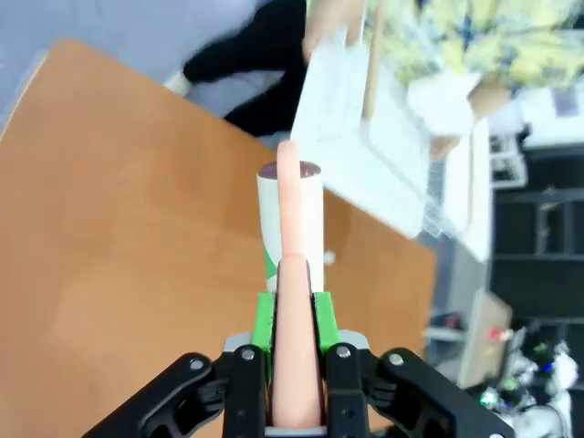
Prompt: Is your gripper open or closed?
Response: Your gripper looks closed.

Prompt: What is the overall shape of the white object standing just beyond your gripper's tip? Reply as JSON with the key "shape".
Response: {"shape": "cylinder"}

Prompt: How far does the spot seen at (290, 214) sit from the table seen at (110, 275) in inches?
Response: About 14.0 in

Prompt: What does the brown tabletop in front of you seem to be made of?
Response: Wood or wood laminate

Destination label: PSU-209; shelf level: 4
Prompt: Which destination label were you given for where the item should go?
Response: PSU-209

